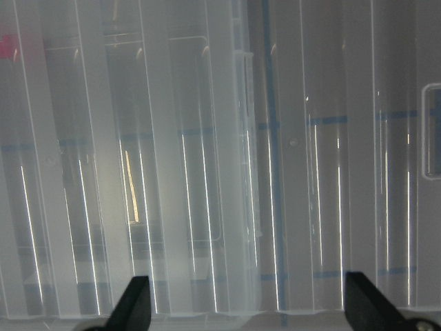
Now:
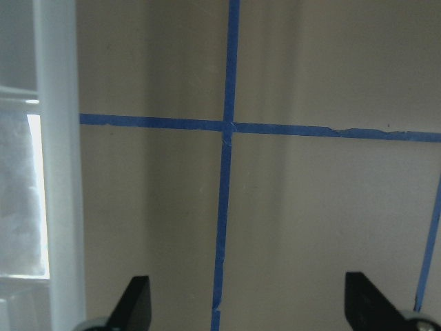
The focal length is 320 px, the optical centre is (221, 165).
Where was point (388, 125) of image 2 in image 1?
out of view
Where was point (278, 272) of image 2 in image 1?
out of view
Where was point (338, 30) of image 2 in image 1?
out of view
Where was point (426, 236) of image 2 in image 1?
out of view
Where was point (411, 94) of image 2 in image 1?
out of view
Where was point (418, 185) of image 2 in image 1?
out of view
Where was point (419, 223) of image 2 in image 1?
out of view
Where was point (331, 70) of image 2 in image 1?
out of view
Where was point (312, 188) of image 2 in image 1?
out of view
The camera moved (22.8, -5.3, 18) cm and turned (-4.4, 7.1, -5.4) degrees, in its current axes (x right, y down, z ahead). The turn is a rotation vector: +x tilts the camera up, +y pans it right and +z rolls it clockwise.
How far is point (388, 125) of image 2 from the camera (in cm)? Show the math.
Same point in image 1: out of view, so can't triangulate
Depth by eye: about 31.8 cm
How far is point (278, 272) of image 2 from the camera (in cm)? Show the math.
Same point in image 1: out of view, so can't triangulate
Depth by eye: about 34.6 cm
